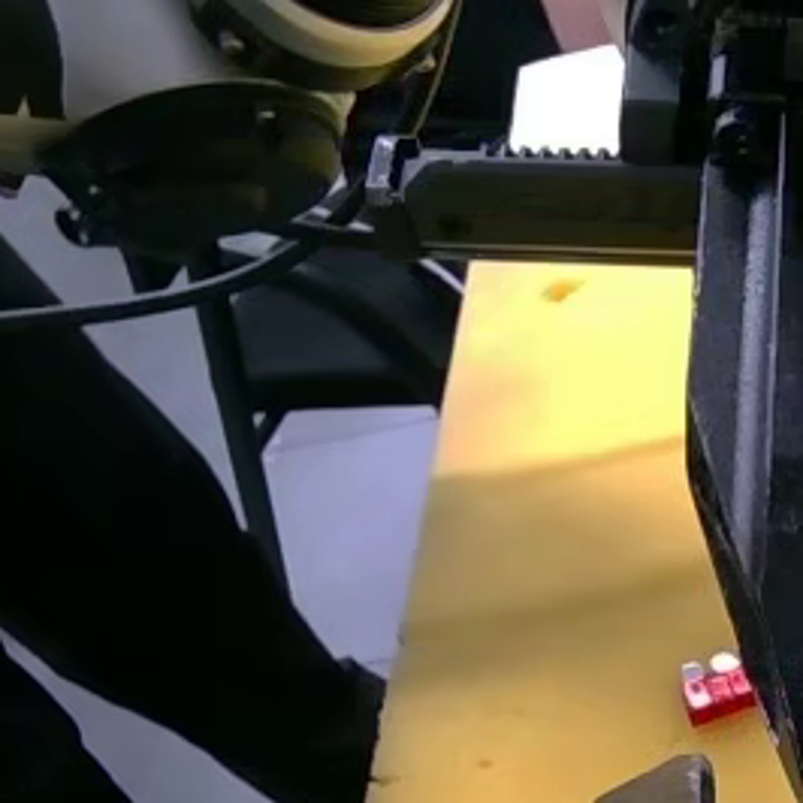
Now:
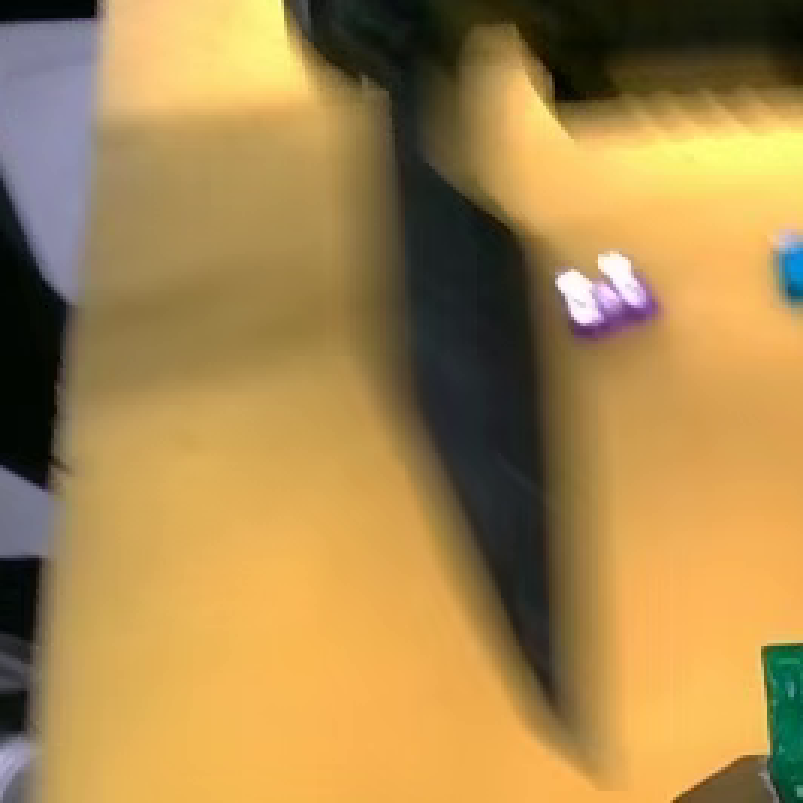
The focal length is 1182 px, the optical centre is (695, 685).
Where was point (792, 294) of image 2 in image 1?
out of view
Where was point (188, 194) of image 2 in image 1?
[499, 556]
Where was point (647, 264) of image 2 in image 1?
out of view
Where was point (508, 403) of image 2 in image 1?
moved
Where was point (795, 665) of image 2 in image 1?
moved
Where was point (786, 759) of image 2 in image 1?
on the gripper
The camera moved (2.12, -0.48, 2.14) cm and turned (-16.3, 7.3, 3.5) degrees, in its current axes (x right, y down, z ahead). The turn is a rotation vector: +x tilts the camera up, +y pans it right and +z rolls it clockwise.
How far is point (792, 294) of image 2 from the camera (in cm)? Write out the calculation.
Same point in image 1: out of view, so can't triangulate
Depth by eye ≈ 24.5 cm
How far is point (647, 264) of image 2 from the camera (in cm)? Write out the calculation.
Same point in image 1: out of view, so can't triangulate
Depth by eye ≈ 25.6 cm
